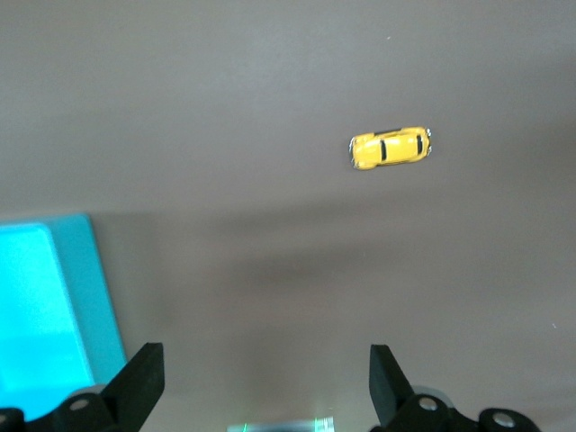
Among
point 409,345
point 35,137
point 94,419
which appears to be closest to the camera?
point 94,419

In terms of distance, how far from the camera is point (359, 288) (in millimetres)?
552

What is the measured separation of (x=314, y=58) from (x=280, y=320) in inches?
15.68

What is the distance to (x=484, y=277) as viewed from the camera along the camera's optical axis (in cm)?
54.5

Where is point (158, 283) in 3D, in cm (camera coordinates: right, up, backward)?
(-21.0, -10.1, -55.4)

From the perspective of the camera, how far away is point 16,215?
527 millimetres

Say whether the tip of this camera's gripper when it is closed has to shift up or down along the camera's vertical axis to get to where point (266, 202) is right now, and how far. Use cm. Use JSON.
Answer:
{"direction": "up", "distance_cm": 8.7}

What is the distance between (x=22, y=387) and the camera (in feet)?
1.974

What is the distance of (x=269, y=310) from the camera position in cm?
56.5

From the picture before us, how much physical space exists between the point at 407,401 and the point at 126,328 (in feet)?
1.885

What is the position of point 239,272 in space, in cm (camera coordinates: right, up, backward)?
(-8.0, -8.2, -54.7)

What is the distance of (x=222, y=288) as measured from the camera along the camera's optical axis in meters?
0.555

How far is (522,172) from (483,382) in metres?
0.363

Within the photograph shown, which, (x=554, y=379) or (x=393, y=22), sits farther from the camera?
(x=554, y=379)

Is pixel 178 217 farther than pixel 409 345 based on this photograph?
No

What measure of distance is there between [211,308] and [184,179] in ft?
0.693

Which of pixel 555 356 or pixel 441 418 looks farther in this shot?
pixel 555 356

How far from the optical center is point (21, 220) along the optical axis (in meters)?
0.529

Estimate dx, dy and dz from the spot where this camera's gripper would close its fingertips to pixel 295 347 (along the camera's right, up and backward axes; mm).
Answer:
(18, -152, -418)

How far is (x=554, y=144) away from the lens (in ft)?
1.606

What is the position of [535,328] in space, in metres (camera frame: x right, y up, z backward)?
(0.403, -0.179, -0.568)

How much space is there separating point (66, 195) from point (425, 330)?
0.601 meters

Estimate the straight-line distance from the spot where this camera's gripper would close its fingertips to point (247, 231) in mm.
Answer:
372

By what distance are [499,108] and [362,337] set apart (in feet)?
1.314

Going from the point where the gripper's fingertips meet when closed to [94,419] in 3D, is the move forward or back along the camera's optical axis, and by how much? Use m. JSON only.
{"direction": "back", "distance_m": 0.068}

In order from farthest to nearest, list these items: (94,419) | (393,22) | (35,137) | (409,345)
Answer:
(409,345) > (35,137) > (393,22) > (94,419)

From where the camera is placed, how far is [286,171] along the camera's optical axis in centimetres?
50.5
